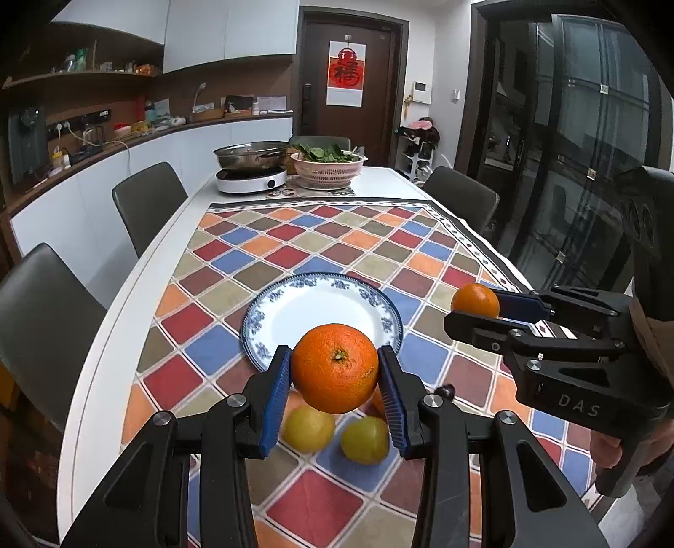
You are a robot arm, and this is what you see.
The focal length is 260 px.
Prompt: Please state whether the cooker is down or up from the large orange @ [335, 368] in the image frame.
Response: up

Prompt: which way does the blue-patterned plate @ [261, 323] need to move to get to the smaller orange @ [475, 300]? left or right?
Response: right

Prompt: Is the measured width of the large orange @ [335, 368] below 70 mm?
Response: Yes.

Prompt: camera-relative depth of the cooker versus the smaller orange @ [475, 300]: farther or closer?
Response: farther

